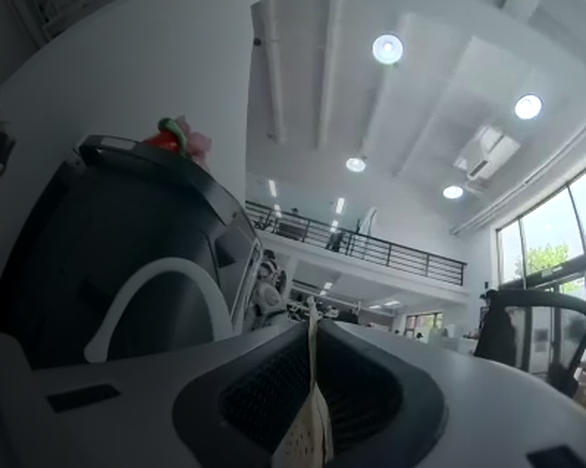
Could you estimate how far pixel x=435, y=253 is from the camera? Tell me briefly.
18.3ft or so.
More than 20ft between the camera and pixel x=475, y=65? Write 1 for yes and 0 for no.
0
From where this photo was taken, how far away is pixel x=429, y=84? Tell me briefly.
Estimated at 11.8ft.
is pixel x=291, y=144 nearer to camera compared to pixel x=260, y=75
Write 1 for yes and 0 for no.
0
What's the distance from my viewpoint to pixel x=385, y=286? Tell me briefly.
Depth: 18.9ft.
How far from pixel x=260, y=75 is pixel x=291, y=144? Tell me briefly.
Roughly 8.3ft in a straight line.
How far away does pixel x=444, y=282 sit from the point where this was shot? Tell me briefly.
16.9ft.
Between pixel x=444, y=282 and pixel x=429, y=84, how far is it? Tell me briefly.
Estimated: 16.2ft.
